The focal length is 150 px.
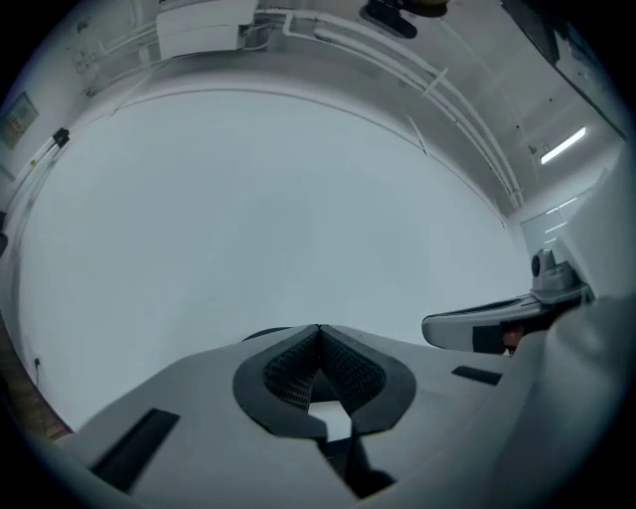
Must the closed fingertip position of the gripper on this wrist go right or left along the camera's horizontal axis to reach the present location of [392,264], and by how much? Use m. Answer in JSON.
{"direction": "right", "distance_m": 0.254}

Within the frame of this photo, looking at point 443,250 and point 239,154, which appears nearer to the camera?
point 239,154

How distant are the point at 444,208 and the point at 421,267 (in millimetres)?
536

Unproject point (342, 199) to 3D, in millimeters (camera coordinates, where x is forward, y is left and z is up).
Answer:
(511, -86, 192)

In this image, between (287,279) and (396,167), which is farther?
(396,167)

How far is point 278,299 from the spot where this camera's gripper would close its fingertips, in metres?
0.287

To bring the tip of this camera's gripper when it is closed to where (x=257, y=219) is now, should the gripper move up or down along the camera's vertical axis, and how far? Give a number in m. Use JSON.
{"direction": "up", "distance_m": 0.151}

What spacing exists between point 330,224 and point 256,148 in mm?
403

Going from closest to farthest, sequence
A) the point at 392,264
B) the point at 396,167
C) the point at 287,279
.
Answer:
1. the point at 287,279
2. the point at 392,264
3. the point at 396,167

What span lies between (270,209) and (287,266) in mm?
180

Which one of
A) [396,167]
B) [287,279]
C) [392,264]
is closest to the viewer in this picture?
[287,279]

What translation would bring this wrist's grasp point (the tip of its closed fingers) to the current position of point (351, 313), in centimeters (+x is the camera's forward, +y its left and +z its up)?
(30.0, -8.8, -12.1)

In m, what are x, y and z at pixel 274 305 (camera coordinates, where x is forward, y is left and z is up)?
(0.360, 0.109, -0.133)

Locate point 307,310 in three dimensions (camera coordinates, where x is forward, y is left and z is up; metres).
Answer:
(0.380, 0.028, -0.151)

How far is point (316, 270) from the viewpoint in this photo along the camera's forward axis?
416 millimetres

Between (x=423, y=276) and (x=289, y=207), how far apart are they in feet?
1.894

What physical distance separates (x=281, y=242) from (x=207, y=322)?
0.941ft

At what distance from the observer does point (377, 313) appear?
0.433 m

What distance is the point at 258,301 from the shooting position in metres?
0.352

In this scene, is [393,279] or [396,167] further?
[396,167]

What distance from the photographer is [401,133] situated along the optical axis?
2.899 feet

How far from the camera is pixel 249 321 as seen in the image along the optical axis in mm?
333

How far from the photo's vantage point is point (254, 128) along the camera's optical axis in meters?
0.500

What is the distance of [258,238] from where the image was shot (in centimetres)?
39.4

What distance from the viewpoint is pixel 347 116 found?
0.724 metres

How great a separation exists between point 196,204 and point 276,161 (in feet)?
1.001

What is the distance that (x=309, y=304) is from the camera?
0.385 m
